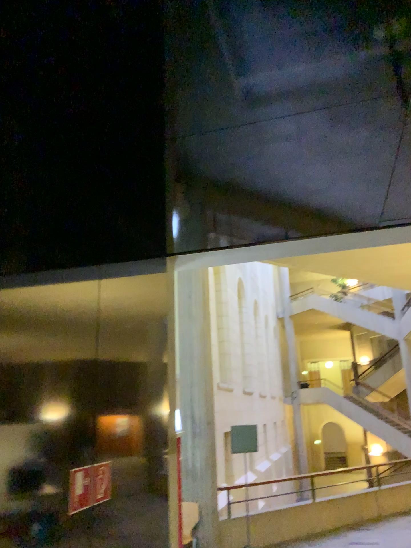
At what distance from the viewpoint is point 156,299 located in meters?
2.54

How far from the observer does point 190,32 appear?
1226mm

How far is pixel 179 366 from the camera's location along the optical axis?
2.86 m

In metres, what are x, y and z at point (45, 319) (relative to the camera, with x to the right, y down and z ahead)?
(-0.55, 0.17, 1.56)

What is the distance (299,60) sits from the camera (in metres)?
1.34

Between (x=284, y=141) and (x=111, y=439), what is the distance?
4.60 ft

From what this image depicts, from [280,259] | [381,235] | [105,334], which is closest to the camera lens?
[105,334]

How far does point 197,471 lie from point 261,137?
6.42 ft

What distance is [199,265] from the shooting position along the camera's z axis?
9.89 feet

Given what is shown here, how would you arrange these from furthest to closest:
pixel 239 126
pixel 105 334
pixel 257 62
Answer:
1. pixel 105 334
2. pixel 239 126
3. pixel 257 62

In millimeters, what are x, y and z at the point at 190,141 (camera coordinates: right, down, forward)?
(-56, -509, 1824)

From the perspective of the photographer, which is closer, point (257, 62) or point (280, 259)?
point (257, 62)

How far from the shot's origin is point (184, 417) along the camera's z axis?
9.04 ft

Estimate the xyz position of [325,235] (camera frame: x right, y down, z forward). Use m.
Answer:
(0.75, -0.20, 2.83)

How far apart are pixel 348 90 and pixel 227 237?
1.65 metres

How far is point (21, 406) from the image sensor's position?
1.38m

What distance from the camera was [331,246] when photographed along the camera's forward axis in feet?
9.52

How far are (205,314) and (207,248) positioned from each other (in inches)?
17.3

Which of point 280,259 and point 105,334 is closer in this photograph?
point 105,334

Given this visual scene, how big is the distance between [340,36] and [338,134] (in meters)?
0.51

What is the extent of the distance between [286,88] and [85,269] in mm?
1028

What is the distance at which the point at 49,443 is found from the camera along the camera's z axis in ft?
4.89

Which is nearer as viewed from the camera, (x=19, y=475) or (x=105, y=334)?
(x=19, y=475)
